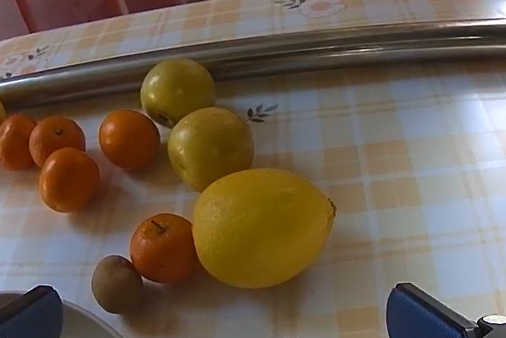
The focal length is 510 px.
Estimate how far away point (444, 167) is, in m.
0.261
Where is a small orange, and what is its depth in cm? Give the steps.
Location: (160, 248)
Edge pixels: (155, 214), (169, 283)
Apparent span = √((169 − 155)² + (283 − 214)²) = 70 px
True span ≈ 3.4 cm
Depth = focal length × true span / apparent span = 510 × 3.4 / 70 = 24.8 cm
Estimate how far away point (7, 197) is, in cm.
32.1
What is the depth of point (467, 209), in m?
0.240
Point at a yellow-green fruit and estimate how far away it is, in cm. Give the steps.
Location: (260, 224)
Edge pixels: (192, 228), (331, 228)
Apparent span = 331 − 192 = 139 px
True span ≈ 6.1 cm
Depth = focal length × true span / apparent span = 510 × 6.1 / 139 = 22.4 cm
